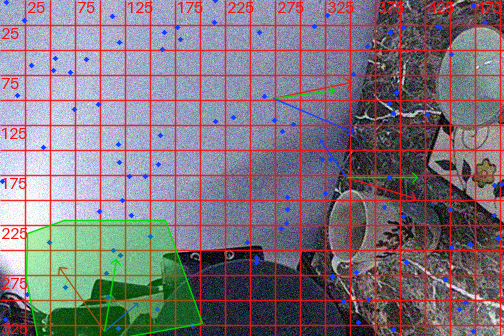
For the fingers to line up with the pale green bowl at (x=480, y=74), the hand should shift 11 inches to the right.
